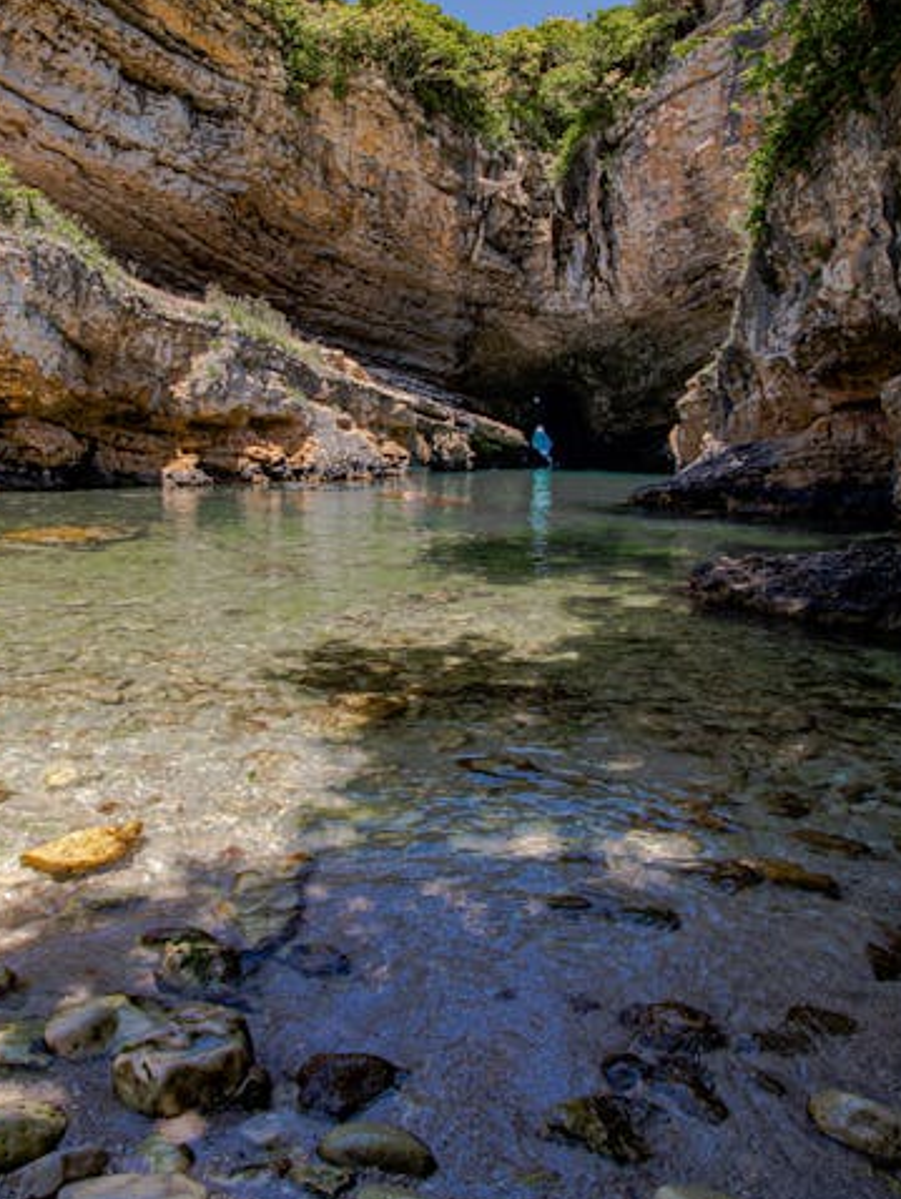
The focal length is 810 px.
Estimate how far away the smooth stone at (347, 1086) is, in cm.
167.7
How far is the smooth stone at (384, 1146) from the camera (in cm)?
148.4
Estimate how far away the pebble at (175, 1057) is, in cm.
163.6
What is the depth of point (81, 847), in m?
2.615
